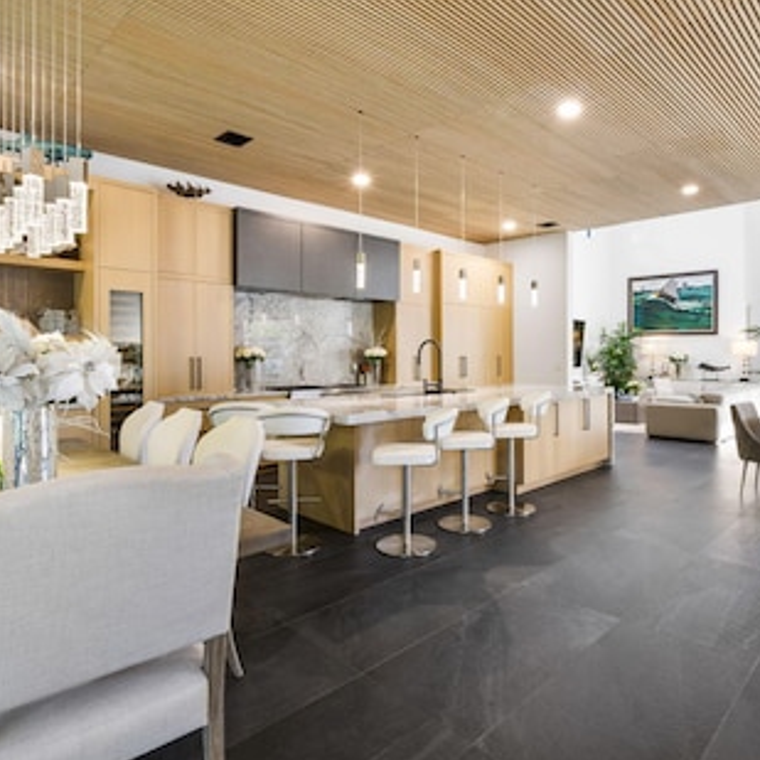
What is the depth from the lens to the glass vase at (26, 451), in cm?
179.3
